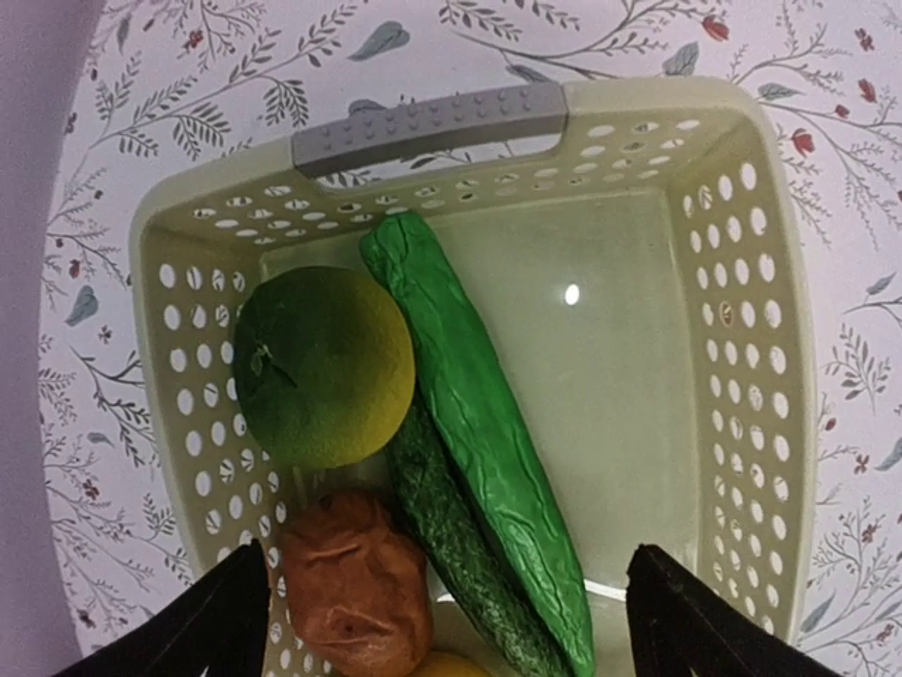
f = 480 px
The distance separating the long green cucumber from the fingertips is 8.9 cm.
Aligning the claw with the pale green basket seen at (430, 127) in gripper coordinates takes 0.5 cm to the left and 8.5 cm up.
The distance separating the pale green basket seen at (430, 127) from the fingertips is 11.2 cm.
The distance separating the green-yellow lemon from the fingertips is 7.3 cm.
